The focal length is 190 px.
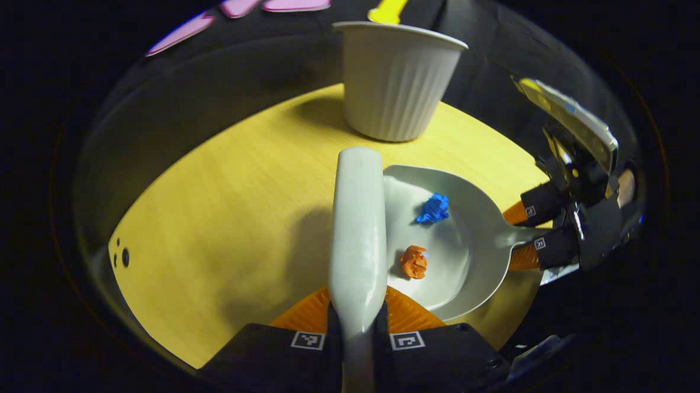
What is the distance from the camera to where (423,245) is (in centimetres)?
20.2

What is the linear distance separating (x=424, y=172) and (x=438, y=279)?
0.464ft

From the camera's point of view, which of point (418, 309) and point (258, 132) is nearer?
point (418, 309)

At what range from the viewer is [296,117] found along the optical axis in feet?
1.18

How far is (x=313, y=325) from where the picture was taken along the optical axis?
0.08 metres

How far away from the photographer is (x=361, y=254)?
0.11 metres

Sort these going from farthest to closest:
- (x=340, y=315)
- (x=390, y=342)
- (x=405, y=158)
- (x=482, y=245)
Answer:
1. (x=405, y=158)
2. (x=482, y=245)
3. (x=340, y=315)
4. (x=390, y=342)

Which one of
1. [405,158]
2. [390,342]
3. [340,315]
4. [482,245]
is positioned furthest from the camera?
[405,158]

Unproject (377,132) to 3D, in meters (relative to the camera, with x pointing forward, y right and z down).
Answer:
(0.304, 0.047, -0.124)

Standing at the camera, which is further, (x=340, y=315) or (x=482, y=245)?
(x=482, y=245)

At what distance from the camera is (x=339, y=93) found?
0.42 meters

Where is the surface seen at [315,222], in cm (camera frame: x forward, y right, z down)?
(22.7, -4.2, 3.6)

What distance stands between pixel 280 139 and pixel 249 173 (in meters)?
0.10

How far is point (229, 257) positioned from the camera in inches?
7.56

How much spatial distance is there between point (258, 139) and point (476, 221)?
390 mm

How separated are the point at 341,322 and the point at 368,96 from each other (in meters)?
0.30

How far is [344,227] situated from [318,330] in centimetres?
7.2

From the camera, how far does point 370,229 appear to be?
4.59 inches

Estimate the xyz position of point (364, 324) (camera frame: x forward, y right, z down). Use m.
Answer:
(0.085, 0.008, 0.083)

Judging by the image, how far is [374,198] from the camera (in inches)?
5.08

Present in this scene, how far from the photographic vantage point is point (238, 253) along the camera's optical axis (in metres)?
0.20

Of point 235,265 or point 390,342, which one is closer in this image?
point 390,342

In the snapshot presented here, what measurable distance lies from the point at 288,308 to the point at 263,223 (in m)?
0.12
